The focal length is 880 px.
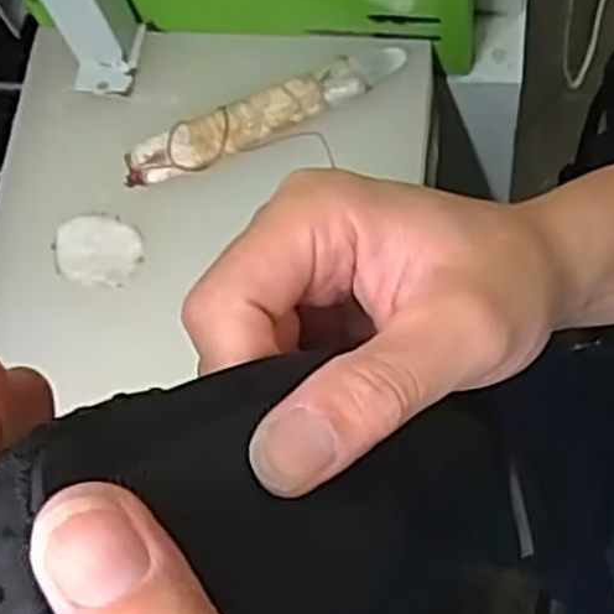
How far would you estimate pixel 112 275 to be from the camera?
1.628 ft

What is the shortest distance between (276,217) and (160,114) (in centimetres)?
31.3

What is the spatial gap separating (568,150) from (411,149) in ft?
2.92

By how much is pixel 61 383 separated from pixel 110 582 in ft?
1.09

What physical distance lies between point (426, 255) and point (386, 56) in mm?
301

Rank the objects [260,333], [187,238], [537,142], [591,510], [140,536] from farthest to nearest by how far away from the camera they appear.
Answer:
1. [537,142]
2. [591,510]
3. [187,238]
4. [260,333]
5. [140,536]

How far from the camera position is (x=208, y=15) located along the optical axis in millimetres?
531

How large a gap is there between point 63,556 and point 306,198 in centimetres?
12.5

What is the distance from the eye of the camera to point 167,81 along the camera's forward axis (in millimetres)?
541

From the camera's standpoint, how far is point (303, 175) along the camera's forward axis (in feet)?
0.83

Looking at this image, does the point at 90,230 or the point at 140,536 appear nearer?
the point at 140,536

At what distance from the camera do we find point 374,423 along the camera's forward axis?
21.6cm

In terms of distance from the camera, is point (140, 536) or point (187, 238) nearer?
point (140, 536)

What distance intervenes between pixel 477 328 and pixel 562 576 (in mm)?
373

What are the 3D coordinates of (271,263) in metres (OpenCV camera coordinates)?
(-0.008, -0.011, 0.238)

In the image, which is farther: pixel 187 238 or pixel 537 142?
pixel 537 142

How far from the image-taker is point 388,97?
1.679ft

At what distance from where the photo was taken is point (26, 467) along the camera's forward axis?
0.17 meters

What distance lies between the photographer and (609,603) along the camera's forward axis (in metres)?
0.54

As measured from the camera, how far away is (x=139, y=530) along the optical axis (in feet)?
0.53

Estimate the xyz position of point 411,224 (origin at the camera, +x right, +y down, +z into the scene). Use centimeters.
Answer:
(3.0, -2.3, 24.9)

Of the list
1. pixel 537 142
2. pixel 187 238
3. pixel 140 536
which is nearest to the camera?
pixel 140 536

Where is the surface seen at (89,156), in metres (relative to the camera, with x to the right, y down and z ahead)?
(-0.119, -0.082, 0.529)
